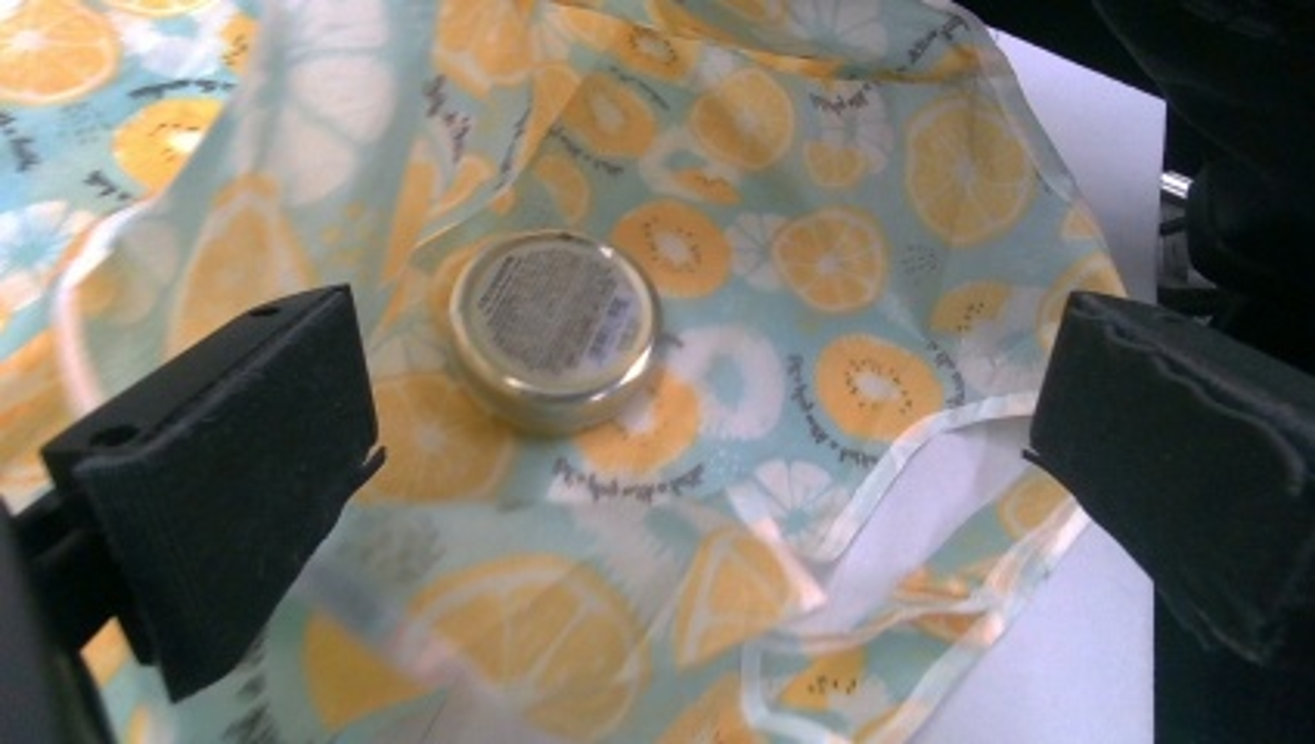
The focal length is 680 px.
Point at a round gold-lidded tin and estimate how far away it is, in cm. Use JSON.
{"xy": [553, 302], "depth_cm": 21.9}
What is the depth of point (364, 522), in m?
0.19
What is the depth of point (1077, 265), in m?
0.23
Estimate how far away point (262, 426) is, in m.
0.06
